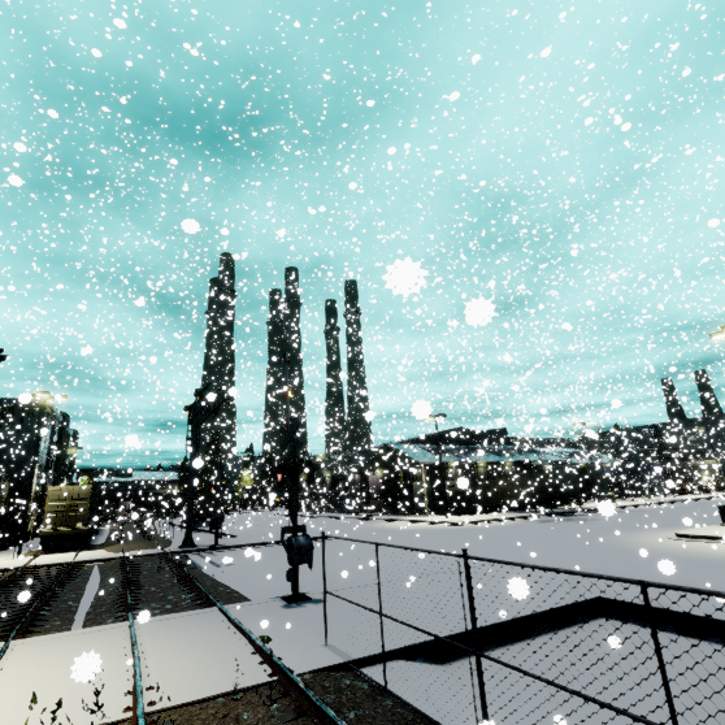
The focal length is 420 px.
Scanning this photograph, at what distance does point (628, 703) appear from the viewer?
6442 millimetres

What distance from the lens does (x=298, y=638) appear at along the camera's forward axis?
330 inches

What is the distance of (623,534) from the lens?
2437 centimetres

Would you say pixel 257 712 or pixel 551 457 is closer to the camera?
pixel 257 712

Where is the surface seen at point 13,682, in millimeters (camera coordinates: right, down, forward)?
(-5900, 5423, 6734)

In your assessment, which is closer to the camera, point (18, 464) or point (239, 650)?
point (239, 650)

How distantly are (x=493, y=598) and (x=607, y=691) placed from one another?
13.6 feet

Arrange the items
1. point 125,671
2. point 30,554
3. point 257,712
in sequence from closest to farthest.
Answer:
1. point 257,712
2. point 125,671
3. point 30,554

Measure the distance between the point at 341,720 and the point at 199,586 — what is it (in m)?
10.3

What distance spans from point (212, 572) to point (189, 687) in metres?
12.9

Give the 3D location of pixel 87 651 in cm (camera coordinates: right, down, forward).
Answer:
(-551, 581, 805)

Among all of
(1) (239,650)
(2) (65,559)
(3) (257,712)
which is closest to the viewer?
(3) (257,712)

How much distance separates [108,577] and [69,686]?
13.2 m

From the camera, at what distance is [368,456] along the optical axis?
53.4 metres

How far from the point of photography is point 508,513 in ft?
137

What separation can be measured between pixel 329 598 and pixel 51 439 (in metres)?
63.7

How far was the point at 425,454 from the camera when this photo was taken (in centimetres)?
4763

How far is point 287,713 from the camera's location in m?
5.52

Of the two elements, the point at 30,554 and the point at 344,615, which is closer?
the point at 344,615

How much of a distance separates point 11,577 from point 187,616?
43.2 ft

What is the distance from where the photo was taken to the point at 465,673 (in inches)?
301

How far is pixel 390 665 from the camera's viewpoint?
24.1ft

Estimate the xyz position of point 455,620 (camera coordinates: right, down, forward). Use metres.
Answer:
(2.02, 5.67, 9.16)
